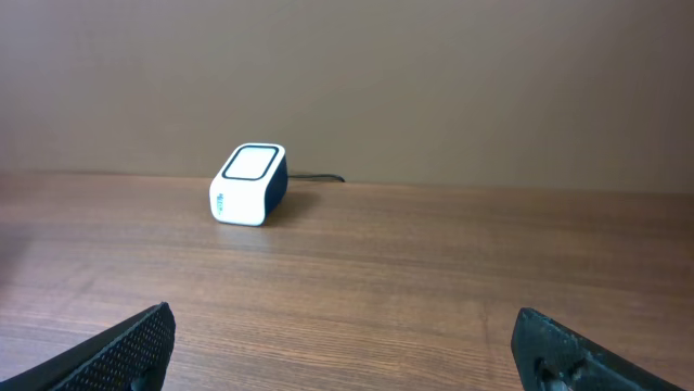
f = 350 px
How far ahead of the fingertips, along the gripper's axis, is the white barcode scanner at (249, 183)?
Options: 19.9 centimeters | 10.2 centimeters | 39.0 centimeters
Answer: 39.0 centimeters
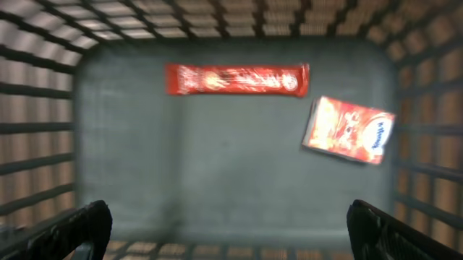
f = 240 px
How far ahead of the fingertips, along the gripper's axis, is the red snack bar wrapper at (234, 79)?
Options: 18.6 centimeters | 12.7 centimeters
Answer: 18.6 centimeters
